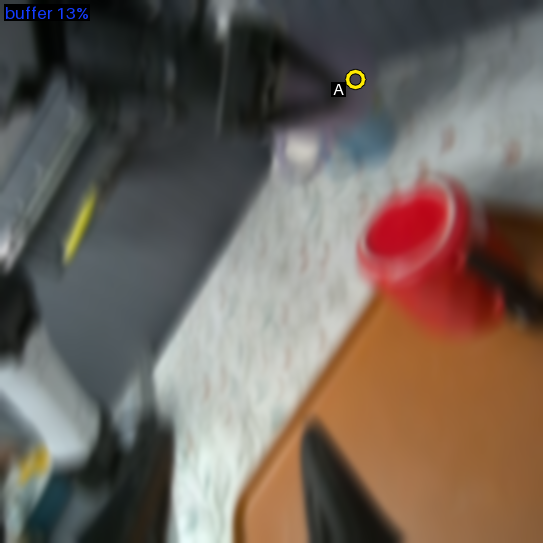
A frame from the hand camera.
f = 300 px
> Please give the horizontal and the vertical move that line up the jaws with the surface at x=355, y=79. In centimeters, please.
right 9.9 centimetres, up 10.2 centimetres
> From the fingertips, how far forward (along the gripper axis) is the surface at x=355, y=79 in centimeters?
22.5 centimetres
